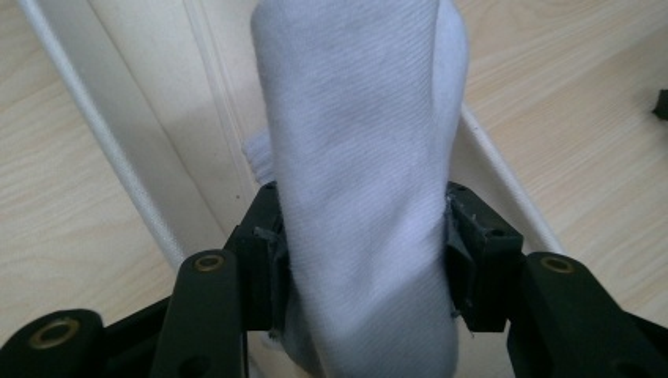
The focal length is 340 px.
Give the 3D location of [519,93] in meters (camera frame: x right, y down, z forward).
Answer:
(0.130, -0.067, 0.238)

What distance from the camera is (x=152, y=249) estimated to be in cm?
19.1

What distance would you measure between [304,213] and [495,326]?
5.1cm

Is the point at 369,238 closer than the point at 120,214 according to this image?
Yes

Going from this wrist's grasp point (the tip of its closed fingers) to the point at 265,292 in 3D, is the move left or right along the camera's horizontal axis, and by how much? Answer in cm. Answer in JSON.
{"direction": "left", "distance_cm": 2.5}

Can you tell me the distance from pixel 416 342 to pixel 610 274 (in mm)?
218

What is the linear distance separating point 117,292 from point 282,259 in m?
0.155

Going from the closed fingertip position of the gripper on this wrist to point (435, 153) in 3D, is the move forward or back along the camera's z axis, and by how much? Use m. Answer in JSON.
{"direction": "back", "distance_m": 0.034}

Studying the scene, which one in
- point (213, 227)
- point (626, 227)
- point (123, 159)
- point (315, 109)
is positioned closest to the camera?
point (315, 109)

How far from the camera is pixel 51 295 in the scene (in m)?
0.180

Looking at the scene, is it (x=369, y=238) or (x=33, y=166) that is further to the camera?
(x=33, y=166)

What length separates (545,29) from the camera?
0.252m

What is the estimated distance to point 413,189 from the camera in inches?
2.96

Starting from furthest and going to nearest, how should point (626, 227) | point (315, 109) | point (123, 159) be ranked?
point (626, 227)
point (123, 159)
point (315, 109)

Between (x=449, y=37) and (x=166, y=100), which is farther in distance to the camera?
(x=166, y=100)

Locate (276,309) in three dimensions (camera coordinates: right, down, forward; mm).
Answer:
(-13, 28, 79)

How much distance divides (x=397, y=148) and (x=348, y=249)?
2.3 centimetres

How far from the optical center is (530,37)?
0.249m

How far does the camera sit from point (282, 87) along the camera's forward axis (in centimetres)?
6.1

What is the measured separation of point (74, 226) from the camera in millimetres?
188

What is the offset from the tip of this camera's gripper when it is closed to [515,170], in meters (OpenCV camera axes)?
(0.111, -0.014, 0.115)

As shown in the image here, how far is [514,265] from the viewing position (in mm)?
73

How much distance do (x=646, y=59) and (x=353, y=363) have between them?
32.8cm

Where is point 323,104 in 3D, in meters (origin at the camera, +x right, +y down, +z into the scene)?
(-0.002, -0.016, 0.063)

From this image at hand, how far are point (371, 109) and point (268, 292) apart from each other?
0.046 meters

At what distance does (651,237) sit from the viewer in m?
0.231

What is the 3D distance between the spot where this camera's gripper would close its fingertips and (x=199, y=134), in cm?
13.0
